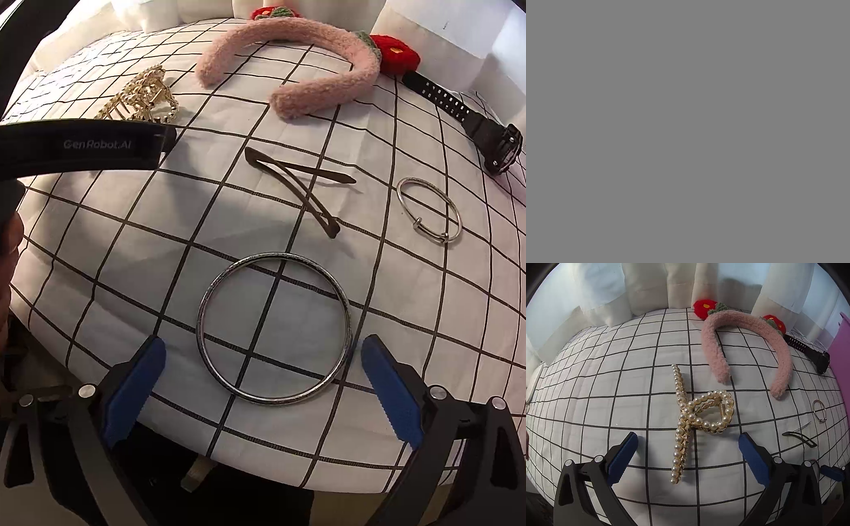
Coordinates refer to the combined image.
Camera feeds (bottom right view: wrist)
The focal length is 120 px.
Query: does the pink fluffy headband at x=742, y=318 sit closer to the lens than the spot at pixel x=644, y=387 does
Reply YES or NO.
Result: NO
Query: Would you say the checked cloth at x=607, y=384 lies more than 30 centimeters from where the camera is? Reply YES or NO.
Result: NO
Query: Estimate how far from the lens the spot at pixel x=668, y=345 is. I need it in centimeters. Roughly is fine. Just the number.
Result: 17
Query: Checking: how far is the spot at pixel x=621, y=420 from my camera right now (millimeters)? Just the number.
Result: 120
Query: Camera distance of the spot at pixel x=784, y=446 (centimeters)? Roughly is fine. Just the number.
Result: 10
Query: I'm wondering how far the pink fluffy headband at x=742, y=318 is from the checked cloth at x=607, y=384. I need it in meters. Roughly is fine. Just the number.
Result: 0.24
